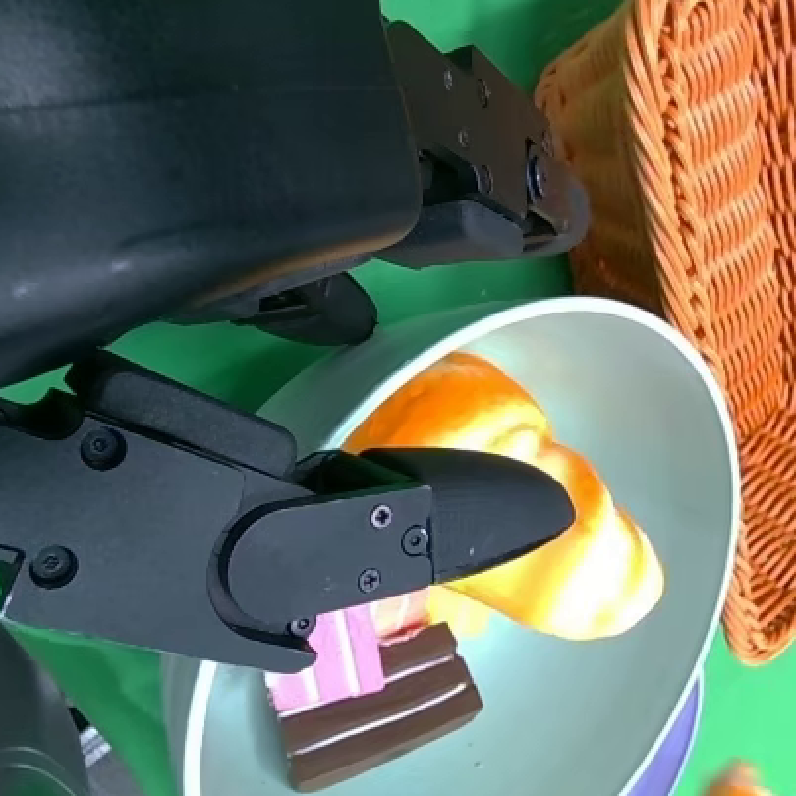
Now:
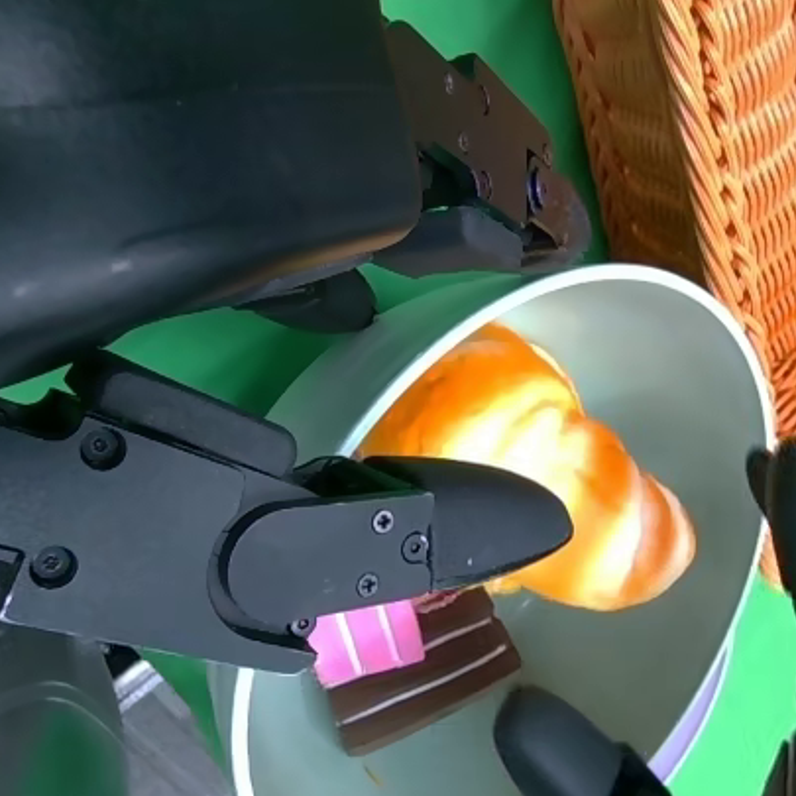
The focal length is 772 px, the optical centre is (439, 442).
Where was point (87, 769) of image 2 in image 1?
out of view
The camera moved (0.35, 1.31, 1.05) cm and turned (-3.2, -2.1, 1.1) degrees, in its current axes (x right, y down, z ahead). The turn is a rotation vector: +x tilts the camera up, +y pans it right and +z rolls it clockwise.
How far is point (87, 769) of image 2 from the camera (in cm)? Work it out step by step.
Match in image 1: out of view, so can't triangulate
Estimated depth ~ 39.1 cm
